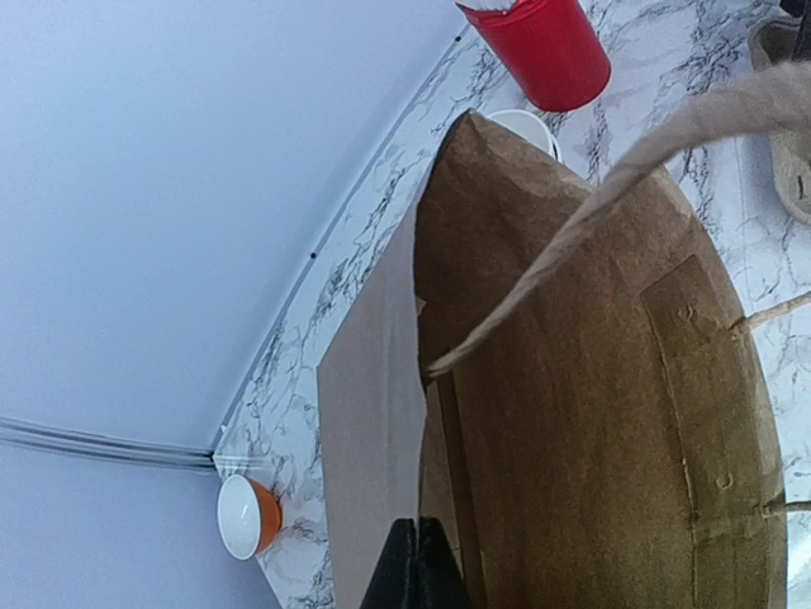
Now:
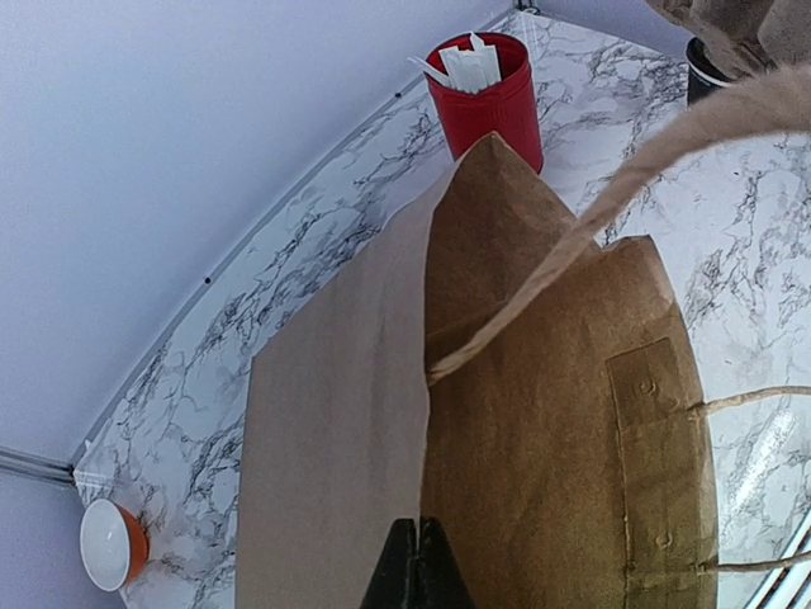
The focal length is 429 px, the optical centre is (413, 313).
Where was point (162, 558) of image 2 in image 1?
[294, 524]
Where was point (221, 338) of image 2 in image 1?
[330, 305]
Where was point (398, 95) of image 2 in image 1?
[458, 38]
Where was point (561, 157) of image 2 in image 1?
[628, 57]
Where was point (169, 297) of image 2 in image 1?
[278, 278]
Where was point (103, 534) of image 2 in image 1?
[238, 508]
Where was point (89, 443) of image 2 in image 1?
[224, 427]
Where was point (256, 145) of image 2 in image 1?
[328, 118]
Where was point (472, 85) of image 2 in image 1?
[500, 0]
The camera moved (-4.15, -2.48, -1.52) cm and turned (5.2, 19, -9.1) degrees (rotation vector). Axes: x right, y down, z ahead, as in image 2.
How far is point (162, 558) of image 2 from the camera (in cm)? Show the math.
Same point in image 1: (294, 524)
Lens distortion: too large to triangulate
Estimated depth ≈ 40.7 cm
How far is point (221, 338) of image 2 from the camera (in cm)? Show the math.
Same point in image 1: (330, 305)
Lens distortion: too large to triangulate
Estimated depth ≈ 51.1 cm
